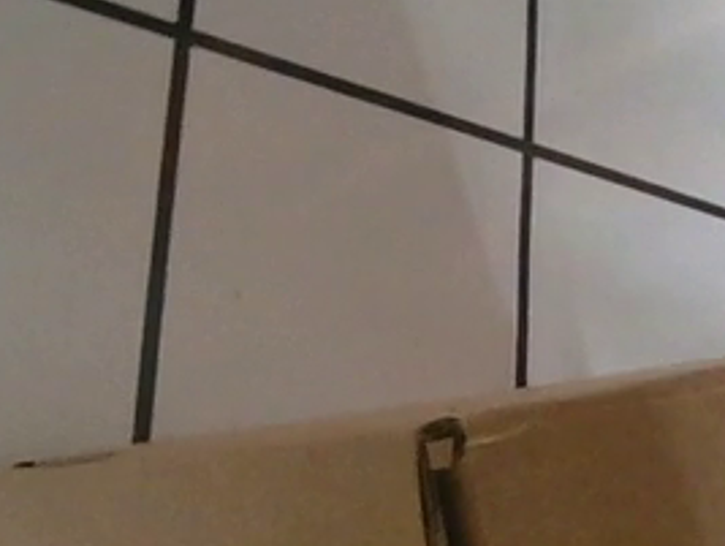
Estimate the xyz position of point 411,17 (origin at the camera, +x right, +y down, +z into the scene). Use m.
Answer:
(0.013, -0.066, 0.281)

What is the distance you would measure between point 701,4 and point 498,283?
0.137m

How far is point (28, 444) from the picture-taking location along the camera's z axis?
0.211 m

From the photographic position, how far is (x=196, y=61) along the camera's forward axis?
246 mm

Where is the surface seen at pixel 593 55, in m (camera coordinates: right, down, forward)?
(0.069, -0.064, 0.315)

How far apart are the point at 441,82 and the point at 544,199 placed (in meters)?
0.043

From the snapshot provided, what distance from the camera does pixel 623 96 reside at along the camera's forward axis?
31.9 cm

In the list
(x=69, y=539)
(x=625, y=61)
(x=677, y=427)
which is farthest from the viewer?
(x=625, y=61)

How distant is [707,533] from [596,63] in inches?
9.59

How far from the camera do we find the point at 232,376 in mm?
236

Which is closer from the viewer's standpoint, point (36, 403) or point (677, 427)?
point (677, 427)

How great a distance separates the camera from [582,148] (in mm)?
306

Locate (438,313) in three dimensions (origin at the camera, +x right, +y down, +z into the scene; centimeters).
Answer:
(1.9, 1.0, 26.9)

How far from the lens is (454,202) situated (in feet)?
0.910

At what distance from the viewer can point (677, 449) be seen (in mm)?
90

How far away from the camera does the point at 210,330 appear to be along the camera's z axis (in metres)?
0.235

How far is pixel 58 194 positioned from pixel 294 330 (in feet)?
0.191

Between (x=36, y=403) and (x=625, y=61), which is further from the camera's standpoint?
(x=625, y=61)

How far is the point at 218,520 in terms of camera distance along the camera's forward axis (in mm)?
106

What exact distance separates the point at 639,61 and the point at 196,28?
0.145 metres

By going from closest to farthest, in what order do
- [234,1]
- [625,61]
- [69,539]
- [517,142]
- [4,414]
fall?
[69,539], [4,414], [234,1], [517,142], [625,61]

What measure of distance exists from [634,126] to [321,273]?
12.1 cm

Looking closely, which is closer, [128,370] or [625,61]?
[128,370]
